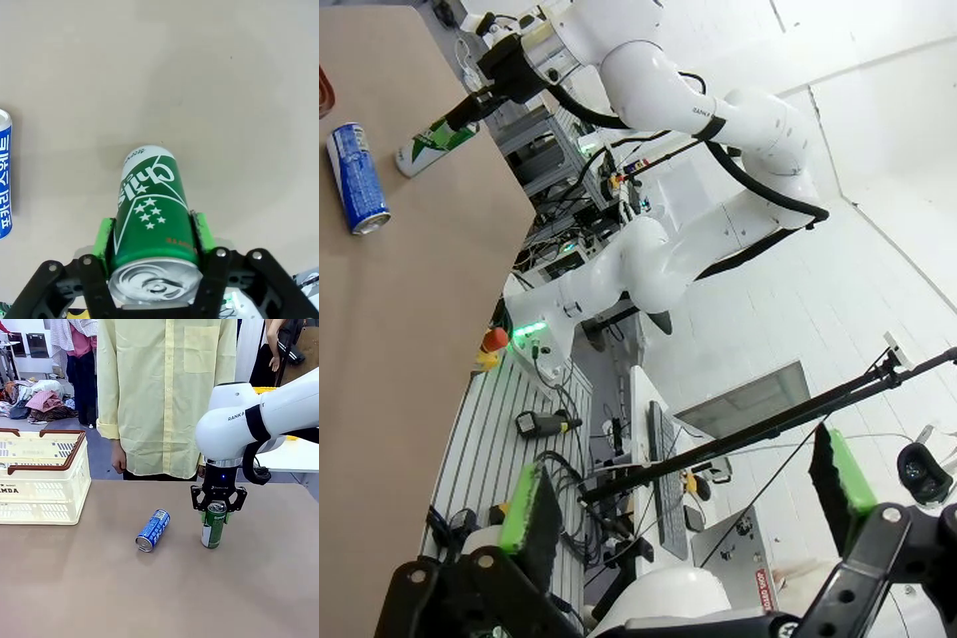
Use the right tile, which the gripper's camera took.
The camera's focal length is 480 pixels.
the depth at the blue can at (361, 198)?
48.4 centimetres
For my depth test, please say which of the point at (380, 468) and the point at (349, 587) is the farther object.
the point at (380, 468)
Find the real distance, not the image one, between the blue can at (361, 198) and the point at (400, 160).
18.0 centimetres
need distance the point at (380, 468) to the point at (719, 576)
97.4 centimetres
I want to know how far the point at (768, 326) is from the camera.
339.6 centimetres
